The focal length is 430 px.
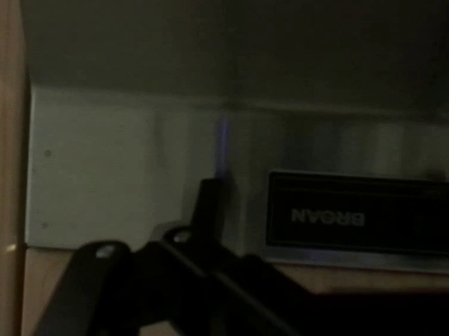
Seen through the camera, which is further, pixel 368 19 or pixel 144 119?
pixel 144 119

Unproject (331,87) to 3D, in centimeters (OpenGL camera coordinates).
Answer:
(3.9, 3.0, -15.5)

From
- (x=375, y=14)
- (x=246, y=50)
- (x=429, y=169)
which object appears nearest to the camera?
(x=375, y=14)

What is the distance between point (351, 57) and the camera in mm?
138

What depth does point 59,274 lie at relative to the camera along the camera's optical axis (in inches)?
7.13

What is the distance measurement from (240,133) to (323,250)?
56mm

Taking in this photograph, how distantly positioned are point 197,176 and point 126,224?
0.112 ft

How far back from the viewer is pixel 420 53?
0.435 feet

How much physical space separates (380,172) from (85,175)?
0.383 ft

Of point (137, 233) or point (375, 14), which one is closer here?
point (375, 14)

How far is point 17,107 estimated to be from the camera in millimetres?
179

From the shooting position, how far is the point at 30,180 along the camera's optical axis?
17.9 cm

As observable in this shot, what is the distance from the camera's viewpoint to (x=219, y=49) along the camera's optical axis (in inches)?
5.59

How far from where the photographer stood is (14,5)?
0.177m

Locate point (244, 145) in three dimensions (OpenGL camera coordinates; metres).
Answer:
(0.008, 0.009, -0.171)

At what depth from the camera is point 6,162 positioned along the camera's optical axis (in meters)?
0.181

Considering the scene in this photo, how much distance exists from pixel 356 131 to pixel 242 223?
0.189ft

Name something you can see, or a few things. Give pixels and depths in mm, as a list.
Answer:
- hood [109, 173]: 176 mm
- black strip [387, 222]: 167 mm
